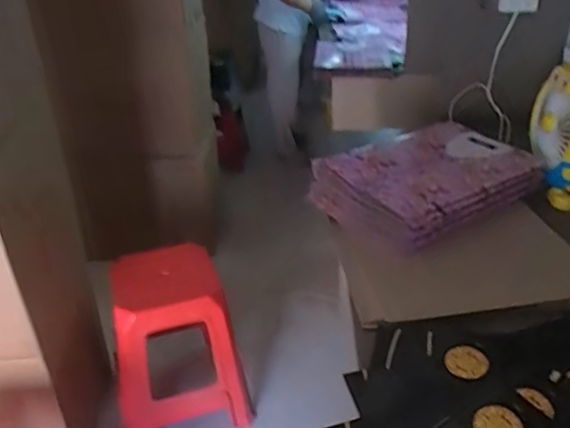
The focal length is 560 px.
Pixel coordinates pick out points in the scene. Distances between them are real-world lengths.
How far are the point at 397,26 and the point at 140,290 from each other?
160.0 cm

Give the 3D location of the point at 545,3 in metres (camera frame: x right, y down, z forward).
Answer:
(0.659, -0.532, 1.417)

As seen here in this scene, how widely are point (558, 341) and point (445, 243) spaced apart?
0.381 m

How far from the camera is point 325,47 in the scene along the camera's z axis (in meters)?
2.235

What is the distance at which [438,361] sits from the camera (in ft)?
2.488

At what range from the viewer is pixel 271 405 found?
1.541m

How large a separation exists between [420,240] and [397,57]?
4.443 ft

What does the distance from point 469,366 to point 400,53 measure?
171.1 centimetres

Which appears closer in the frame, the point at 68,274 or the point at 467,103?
the point at 467,103

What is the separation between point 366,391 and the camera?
759mm

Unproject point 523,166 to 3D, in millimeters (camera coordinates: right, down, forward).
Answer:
(491, -98, 1153)

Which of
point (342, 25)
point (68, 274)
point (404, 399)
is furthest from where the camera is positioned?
point (342, 25)

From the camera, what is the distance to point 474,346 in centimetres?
77.0

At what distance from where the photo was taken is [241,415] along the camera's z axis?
1.531m

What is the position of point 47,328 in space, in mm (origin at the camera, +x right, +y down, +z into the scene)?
(-860, 416, 2017)

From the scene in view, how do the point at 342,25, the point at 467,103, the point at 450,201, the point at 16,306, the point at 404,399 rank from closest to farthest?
the point at 404,399, the point at 450,201, the point at 16,306, the point at 467,103, the point at 342,25

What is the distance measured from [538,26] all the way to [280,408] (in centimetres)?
122.5

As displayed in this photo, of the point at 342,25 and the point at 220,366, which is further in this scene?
the point at 342,25

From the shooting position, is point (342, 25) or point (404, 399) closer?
point (404, 399)

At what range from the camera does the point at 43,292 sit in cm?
186.3

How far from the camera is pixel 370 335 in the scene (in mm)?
851

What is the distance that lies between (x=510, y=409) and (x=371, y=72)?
5.027ft

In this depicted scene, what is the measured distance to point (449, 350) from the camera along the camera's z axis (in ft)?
2.523
